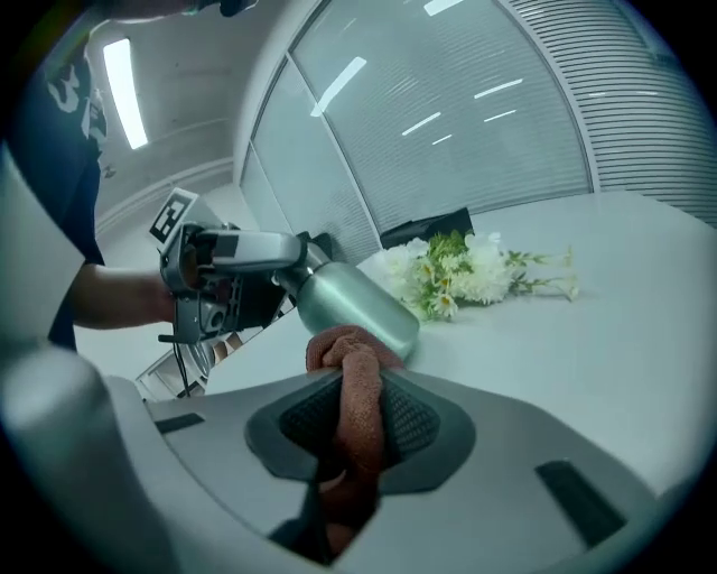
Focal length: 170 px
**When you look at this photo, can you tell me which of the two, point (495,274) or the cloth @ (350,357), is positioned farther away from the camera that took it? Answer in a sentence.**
The farther one is point (495,274).

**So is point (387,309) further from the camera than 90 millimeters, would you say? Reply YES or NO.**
YES

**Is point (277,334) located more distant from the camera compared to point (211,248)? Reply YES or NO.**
YES

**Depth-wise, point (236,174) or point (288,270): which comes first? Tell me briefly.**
point (288,270)

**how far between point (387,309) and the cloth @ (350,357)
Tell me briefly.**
~52 millimeters

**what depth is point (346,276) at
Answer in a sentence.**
Its depth is about 139 millimeters.

